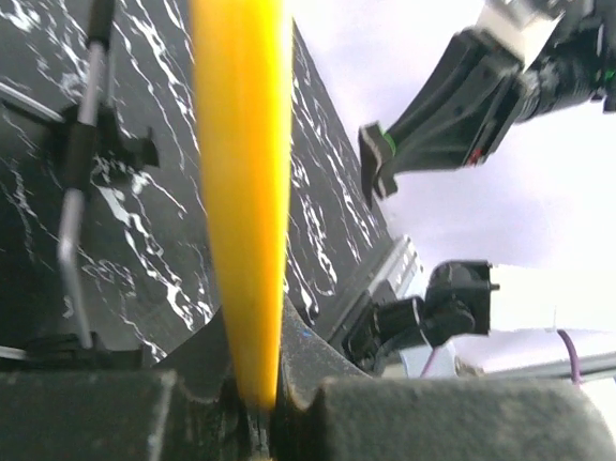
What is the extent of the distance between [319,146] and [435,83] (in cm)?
28.5

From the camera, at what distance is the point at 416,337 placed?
0.56 m

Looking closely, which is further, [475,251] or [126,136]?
[475,251]

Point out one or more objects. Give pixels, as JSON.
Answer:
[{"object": "black wire stand", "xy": [72, 225]}]

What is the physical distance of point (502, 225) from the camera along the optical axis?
31.63 inches

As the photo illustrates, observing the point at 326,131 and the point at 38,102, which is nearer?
the point at 38,102

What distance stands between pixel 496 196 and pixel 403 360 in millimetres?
341

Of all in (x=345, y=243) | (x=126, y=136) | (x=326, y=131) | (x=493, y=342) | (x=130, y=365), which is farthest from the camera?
(x=493, y=342)

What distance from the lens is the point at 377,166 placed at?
388 millimetres

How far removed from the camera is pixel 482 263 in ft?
1.77

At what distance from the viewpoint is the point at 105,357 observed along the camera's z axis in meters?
0.26

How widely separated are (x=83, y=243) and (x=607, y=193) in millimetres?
754

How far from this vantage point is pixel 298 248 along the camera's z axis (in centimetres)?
50.6

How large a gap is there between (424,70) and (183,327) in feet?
2.04

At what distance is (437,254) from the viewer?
858 millimetres

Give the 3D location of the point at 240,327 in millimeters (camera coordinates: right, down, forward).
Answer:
(-10, 14, 65)

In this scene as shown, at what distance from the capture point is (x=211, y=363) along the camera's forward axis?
0.268ft

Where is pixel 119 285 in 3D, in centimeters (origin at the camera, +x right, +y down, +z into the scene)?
(-12.0, 3.5, 28.5)
